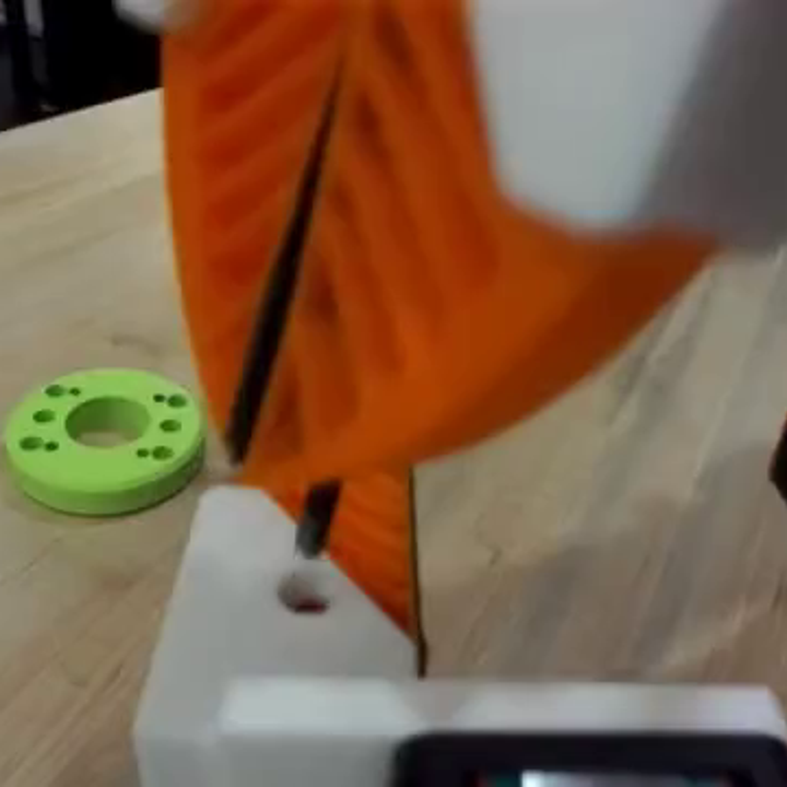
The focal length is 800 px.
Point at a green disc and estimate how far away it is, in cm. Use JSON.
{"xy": [103, 429], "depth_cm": 39.4}
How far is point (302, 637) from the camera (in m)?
0.147
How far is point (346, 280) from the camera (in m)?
0.098
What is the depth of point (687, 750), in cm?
7.9
